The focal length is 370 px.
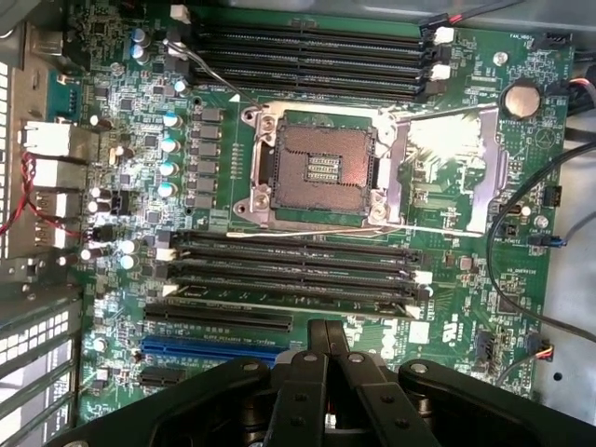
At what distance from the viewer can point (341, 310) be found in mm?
218

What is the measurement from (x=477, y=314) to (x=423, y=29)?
0.568ft

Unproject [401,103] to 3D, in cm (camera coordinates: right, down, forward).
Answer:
(6.2, -7.4, 21.8)

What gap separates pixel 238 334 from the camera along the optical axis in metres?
0.23

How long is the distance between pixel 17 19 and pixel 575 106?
12.12 inches

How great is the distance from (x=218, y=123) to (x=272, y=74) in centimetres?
4.4

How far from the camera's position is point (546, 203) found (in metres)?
0.22

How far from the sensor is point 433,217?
0.22m

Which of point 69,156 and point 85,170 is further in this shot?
point 85,170

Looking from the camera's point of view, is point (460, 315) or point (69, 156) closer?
point (69, 156)

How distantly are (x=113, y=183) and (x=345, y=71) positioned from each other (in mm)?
157

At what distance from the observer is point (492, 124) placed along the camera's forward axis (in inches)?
6.47

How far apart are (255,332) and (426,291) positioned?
0.10 metres

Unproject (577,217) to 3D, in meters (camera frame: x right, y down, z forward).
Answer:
(0.173, -0.006, 0.223)

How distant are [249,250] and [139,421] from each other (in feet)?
0.49

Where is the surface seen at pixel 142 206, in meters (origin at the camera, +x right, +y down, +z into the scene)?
(-0.096, -0.013, 0.225)

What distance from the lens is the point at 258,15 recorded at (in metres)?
0.22

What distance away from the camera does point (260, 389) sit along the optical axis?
97 millimetres

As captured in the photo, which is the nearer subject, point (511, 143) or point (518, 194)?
point (518, 194)

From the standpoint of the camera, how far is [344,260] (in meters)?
0.22

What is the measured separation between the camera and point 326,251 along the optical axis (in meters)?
0.22
